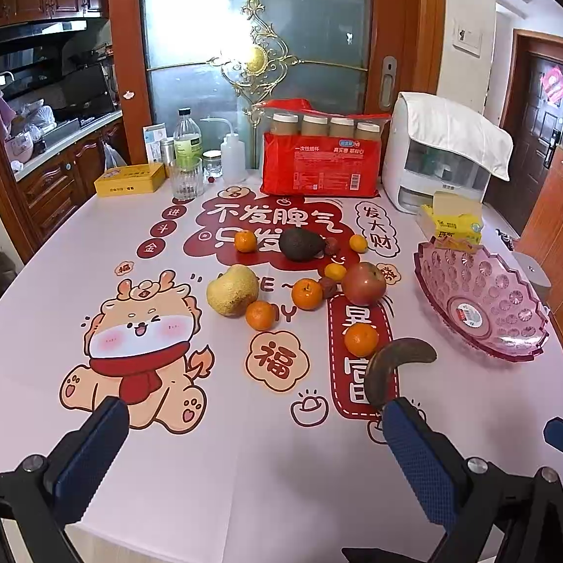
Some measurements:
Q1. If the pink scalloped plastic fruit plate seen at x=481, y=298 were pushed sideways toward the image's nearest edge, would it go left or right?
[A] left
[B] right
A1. B

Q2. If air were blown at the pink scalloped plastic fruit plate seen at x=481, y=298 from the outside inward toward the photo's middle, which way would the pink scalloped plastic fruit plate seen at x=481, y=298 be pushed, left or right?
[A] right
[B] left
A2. B

